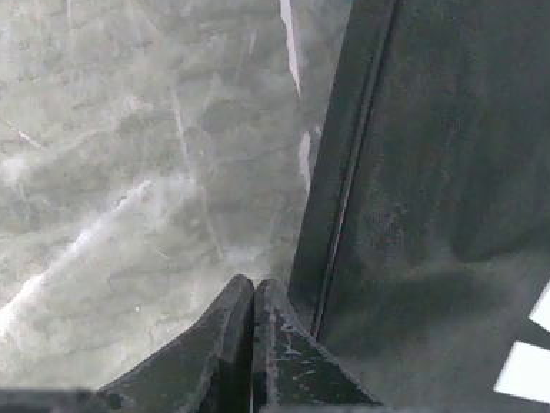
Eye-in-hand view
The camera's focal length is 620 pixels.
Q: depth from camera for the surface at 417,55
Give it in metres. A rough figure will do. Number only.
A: 0.16
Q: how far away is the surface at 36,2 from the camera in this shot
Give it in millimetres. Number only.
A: 159
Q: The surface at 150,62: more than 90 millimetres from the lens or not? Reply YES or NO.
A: YES
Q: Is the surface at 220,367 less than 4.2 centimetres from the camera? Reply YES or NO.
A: NO
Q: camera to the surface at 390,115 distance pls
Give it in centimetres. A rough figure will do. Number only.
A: 16
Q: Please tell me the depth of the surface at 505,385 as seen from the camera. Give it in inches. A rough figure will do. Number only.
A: 7
